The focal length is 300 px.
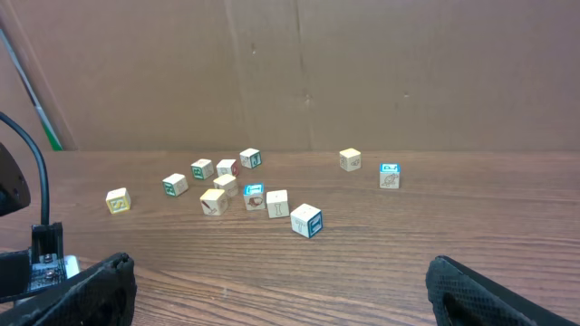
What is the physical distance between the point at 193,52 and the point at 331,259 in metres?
0.527

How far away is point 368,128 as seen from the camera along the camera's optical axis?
59.8cm

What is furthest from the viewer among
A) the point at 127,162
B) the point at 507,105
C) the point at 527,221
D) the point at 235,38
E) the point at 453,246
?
the point at 127,162

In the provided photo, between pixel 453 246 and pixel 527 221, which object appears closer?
pixel 453 246

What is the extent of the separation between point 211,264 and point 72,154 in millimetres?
745

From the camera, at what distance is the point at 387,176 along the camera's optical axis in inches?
18.39

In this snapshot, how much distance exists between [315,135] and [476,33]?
1.092 ft

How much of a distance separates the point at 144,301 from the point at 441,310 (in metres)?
0.337

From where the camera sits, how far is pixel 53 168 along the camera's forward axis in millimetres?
763

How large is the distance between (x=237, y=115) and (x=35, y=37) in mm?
601

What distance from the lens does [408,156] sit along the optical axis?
22.53 inches

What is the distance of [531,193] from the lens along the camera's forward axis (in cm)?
41.6

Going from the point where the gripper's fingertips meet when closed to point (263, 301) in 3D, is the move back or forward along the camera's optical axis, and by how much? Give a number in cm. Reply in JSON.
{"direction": "forward", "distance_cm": 21.4}

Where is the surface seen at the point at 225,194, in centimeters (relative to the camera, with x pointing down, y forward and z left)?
(5.2, 47.2, 10.0)

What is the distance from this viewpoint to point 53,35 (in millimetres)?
748

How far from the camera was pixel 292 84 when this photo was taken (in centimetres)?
60.3

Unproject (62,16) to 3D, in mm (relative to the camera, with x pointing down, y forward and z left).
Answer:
(-356, 714, 553)

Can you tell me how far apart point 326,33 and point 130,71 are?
49.3cm

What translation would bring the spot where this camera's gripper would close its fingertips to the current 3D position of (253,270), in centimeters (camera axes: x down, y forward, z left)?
(9.5, 25.6, 4.1)

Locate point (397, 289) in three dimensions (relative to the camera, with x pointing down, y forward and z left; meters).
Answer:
(0.131, 0.300, -0.113)

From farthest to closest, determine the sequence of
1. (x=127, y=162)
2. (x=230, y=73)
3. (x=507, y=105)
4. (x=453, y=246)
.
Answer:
(x=127, y=162)
(x=230, y=73)
(x=507, y=105)
(x=453, y=246)

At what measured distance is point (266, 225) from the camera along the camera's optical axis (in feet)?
1.401

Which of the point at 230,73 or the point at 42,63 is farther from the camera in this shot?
the point at 42,63

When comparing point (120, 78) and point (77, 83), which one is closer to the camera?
point (120, 78)

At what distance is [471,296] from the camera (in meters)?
0.075

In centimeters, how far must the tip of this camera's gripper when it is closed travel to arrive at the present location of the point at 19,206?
21.3

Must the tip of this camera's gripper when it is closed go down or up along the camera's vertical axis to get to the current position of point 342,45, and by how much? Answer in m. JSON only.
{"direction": "up", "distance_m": 0.250}
